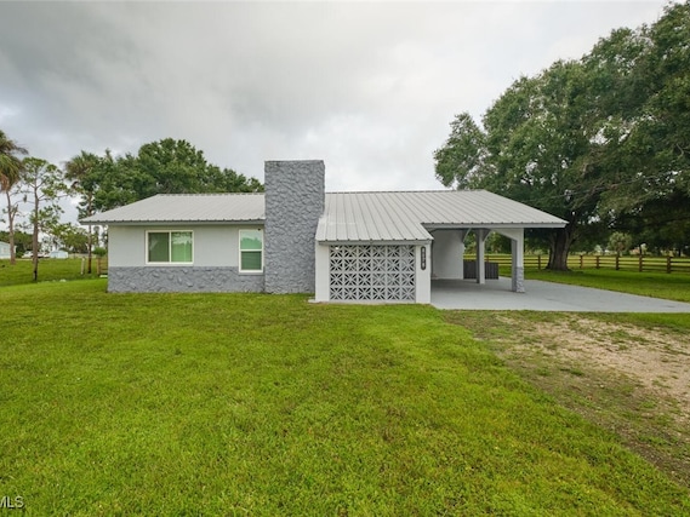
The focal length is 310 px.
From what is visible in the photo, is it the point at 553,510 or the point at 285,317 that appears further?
the point at 285,317

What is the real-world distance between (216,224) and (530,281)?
1539 cm

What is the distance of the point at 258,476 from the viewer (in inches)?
91.3

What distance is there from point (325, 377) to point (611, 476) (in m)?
2.80

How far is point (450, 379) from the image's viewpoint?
4126mm

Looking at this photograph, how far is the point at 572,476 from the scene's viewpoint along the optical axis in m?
2.45

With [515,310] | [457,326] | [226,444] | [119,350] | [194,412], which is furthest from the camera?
[515,310]

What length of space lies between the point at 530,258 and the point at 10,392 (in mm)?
34154

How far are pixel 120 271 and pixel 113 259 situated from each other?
0.53m

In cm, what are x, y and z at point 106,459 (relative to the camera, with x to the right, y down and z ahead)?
(-196, 164, 243)

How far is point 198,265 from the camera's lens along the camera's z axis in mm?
11483

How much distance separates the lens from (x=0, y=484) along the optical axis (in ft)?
6.98

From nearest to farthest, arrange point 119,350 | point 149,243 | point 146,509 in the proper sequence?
point 146,509 → point 119,350 → point 149,243

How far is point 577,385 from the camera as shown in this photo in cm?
419

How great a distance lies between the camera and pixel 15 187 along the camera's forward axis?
59.9 feet

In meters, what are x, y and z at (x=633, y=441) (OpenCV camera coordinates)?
(2.61, 1.66, 2.98)

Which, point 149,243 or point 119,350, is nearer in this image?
point 119,350

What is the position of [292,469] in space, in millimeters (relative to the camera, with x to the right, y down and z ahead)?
(-415, 1644, 2403)

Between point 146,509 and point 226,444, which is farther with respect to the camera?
point 226,444

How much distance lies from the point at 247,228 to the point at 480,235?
10.7 meters

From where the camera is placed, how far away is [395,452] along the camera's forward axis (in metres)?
2.65

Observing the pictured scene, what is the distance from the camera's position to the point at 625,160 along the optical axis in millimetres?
16006

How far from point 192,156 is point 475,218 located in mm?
27983
